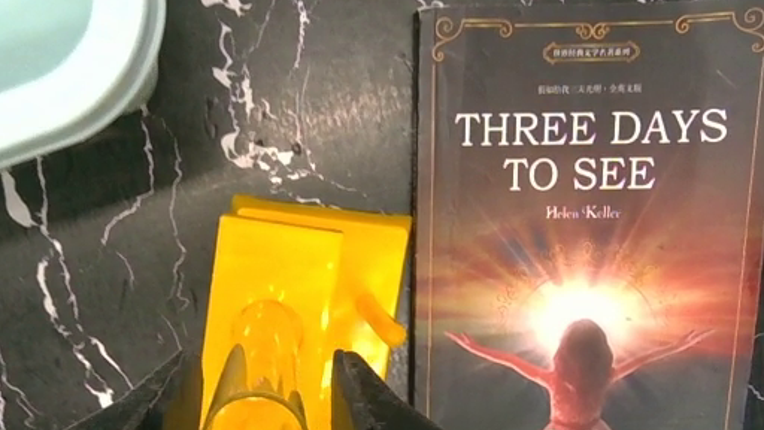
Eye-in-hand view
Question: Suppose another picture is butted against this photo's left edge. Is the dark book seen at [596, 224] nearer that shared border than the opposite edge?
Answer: No.

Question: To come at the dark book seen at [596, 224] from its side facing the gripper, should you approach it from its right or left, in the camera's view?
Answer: Left.

